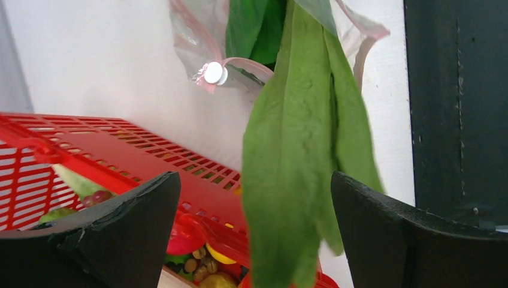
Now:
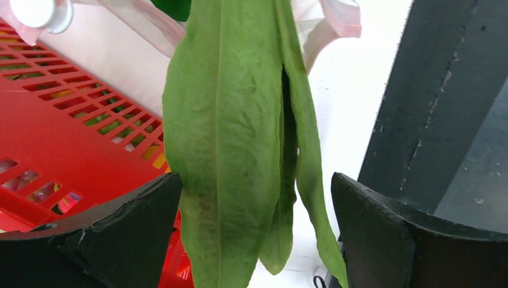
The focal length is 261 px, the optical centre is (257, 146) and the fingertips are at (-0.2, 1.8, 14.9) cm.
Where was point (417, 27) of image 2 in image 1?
[417, 53]
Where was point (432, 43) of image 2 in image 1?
[435, 60]
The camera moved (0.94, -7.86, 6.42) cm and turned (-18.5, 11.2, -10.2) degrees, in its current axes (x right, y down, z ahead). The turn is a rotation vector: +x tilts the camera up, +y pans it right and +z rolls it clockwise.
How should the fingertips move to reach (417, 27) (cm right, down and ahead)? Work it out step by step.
In image 1: (417, 53)
Lens distortion: small
With the camera's turn undone = (417, 53) rotated by (18.5, -11.2, 10.2) degrees = (394, -11)
Shift in y = -11 − 27 = -38 px
Pixels from centre = -11 − 146 = -157 px
Depth = (focal length × move down − pixels from centre × move ahead) / shift = (261 × (-7.86) − (-157) × 6.42) / (-38) = (-2051.46 − (-1007.94)) / (-38) = -1043.52 / (-38) = 27.5 cm
Right of the camera ≈ 17.1 cm
Down from the camera ≈ -12.6 cm
From the fingertips = (right, down, depth) − fingertips = (17.1, -12.6, 27.5) − (-0.2, 1.8, 14.9) = (17.3, -14.4, 12.6) cm
If I closed now, would that point be between the fingertips? no
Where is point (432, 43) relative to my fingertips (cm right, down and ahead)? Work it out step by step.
In image 1: (435, 60)
Lens distortion: small
With the camera's turn undone = (435, 60) rotated by (18.5, -11.2, 10.2) degrees = (407, 2)
Shift in y = 2 − 43 = -41 px
Pixels from centre = 2 − 146 = -144 px
Depth = (focal length × move down − pixels from centre × move ahead) / shift = (261 × (-7.86) − (-144) × 6.42) / (-41) = (-2051.46 − (-924.48)) / (-41) = -1126.98 / (-41) = 27.5 cm
Right of the camera ≈ 18.7 cm
Down from the camera ≈ -11.0 cm
From the fingertips = (right, down, depth) − fingertips = (18.7, -11.0, 27.5) − (-0.2, 1.8, 14.9) = (18.9, -12.8, 12.6) cm
If I closed now, would that point be between the fingertips? no
